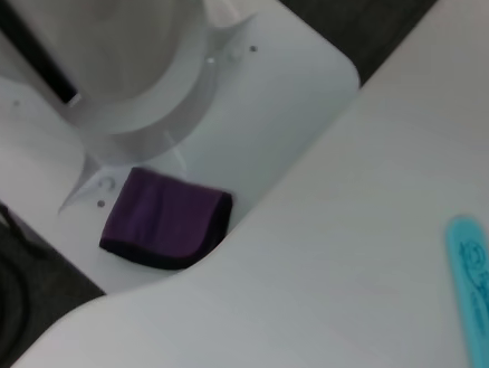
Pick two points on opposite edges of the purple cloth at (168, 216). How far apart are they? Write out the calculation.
Physical span ≈ 10.0 cm
Endpoints: (154, 266), (179, 180)
Span in the image = √((179 − 154)² + (266 − 180)²) = 90 px
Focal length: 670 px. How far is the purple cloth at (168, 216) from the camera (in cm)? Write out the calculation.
Depth = focal length × physical span ÷ span in the image = 670 × 10.0 ÷ 90 = 74.4 cm
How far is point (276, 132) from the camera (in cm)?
80.4
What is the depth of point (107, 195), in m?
0.769
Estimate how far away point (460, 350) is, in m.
0.256
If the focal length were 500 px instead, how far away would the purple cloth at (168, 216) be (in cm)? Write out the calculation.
Depth = focal length × physical span ÷ span in the image = 500 × 10.0 ÷ 90 = 55.6 cm
